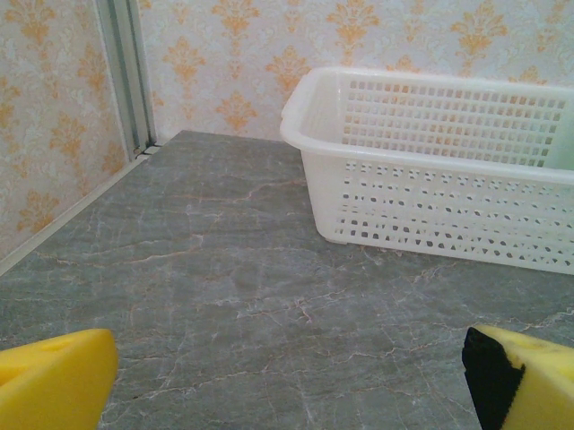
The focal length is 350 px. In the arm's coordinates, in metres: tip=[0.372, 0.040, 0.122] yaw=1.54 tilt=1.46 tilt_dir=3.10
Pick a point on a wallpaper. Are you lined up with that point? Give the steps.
Wallpaper: at (63, 147)
Spot straight below the gripper: below the image
Offset right in the image ≈ -0.251 m
Offset up in the image ≈ 0.316 m
Image right, in the arm's axes = (cos(yaw), sin(yaw)) = (cos(1.54), sin(1.54)) = (0.031, 1.000)
Image up, in the arm's axes = (-sin(yaw), cos(yaw)) = (-1.000, 0.031)
Move = offset right · image right + offset up · image up = -0.251 · (0.031, 1.000) + 0.316 · (-1.000, 0.031) = (-0.324, -0.241) m
New position = tip + move = (0.372, 0.040) + (-0.324, -0.241) = (0.048, -0.201) m
Distance to move = √((-0.324)² + (-0.241)²) = 0.404 m
Lined up (within 0.02 m)? 0.404 ≥ 0.02, so no
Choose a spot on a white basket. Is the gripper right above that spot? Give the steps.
White basket: at (449, 166)
Spot straight below the gripper: below the image
Offset right in the image ≈ 0.099 m
Offset up in the image ≈ 0.137 m
Image right, in the arm's axes = (cos(yaw), sin(yaw)) = (cos(1.54), sin(1.54)) = (0.031, 1.000)
Image up, in the arm's axes = (-sin(yaw), cos(yaw)) = (-1.000, 0.031)
Move = offset right · image right + offset up · image up = 0.099 · (0.031, 1.000) + 0.137 · (-1.000, 0.031) = (-0.134, 0.103) m
New position = tip + move = (0.372, 0.040) + (-0.134, 0.103) = (0.238, 0.143) m
Distance to move = √((-0.134)² + 0.103²) = 0.169 m
Lined up (within 0.02 m)? 0.169 ≥ 0.02, so no
